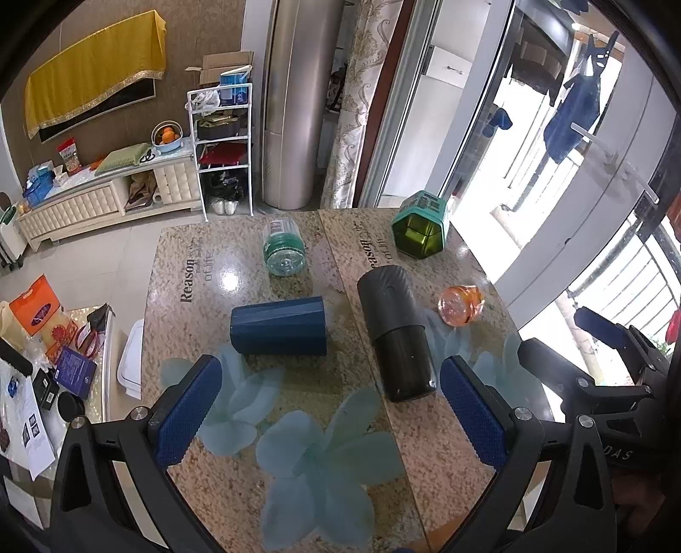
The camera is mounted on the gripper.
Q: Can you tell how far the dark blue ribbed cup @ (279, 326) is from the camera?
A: 29.7 cm
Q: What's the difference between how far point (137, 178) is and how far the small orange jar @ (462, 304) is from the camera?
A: 92.1 cm
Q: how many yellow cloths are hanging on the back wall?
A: There is one yellow cloth.
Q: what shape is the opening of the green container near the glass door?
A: Hexagonal, with straight sides
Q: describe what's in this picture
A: A black gripper with blue pads reaches over a speckled, flower-patterned table holding several cups and bottles, with a cluttered room and a bright balcony behind it.
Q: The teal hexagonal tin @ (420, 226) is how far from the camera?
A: 43.3 cm
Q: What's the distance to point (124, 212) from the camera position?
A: 129.7 cm
